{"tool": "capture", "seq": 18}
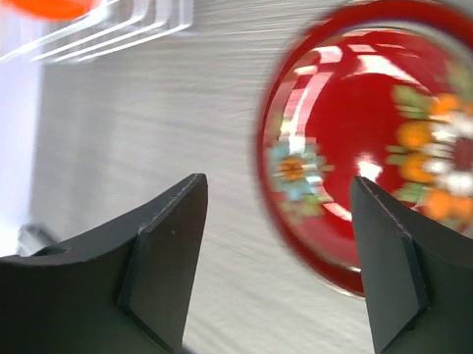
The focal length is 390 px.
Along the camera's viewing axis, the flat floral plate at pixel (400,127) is 0.244 m out.
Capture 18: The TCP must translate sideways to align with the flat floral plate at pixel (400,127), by 0.077 m to the right.
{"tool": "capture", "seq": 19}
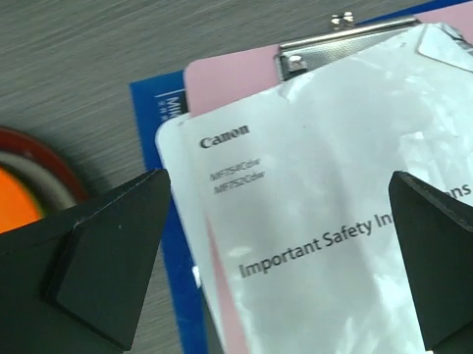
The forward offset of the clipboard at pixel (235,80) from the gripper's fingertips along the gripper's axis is 0.102 m.
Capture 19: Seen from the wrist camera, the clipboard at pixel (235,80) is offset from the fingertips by 0.029 m to the left.
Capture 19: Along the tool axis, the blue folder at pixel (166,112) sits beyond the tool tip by 0.085 m.
